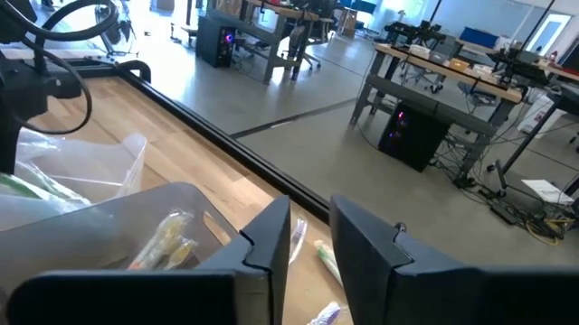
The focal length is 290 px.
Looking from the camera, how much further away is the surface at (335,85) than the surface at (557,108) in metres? 1.75 meters
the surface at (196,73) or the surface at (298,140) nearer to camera the surface at (298,140)
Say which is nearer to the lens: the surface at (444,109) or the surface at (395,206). the surface at (395,206)
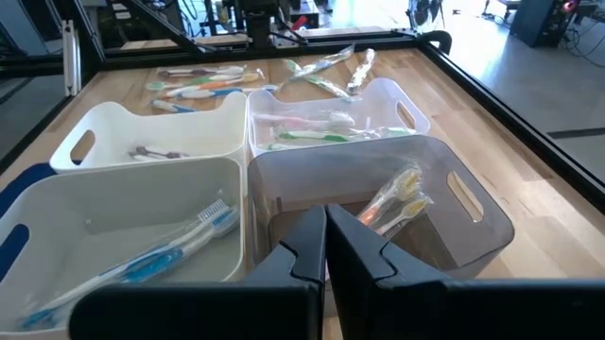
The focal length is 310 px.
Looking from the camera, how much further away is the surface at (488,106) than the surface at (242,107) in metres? 0.11 meters
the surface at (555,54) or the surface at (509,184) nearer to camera the surface at (509,184)
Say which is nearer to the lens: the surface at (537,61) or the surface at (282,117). the surface at (282,117)
